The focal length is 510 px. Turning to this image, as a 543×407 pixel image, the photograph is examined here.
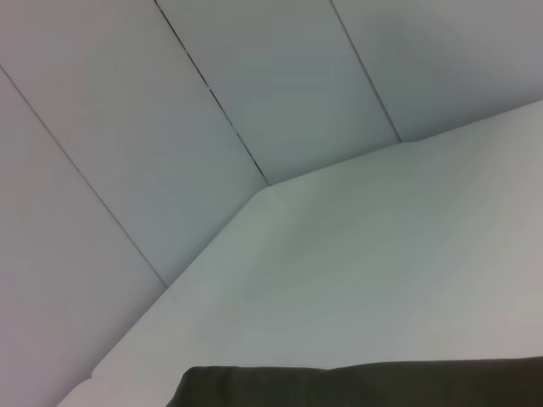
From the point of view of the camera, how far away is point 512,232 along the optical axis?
0.561m

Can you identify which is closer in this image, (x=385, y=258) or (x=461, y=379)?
(x=461, y=379)

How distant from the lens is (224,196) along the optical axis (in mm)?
1204

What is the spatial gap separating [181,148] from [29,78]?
33.2cm

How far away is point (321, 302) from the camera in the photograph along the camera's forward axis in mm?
653

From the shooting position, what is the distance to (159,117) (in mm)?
1093

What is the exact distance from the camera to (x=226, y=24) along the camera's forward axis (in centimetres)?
105.9

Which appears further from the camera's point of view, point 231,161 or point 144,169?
point 231,161

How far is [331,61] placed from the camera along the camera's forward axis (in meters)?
0.981

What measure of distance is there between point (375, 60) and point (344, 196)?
0.252m

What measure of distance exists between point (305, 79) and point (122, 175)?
1.345 feet

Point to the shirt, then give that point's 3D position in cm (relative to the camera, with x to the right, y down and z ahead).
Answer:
(357, 386), at (7.7, 17.0, 48.7)

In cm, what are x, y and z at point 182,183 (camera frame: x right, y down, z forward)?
(-20.3, -4.9, 112.0)

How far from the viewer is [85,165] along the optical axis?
96.0cm

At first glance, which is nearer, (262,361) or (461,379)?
(461,379)

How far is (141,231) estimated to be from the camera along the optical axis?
3.385ft

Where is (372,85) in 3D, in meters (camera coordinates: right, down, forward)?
(0.181, -0.226, 0.964)

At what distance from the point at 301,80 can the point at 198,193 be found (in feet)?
1.108
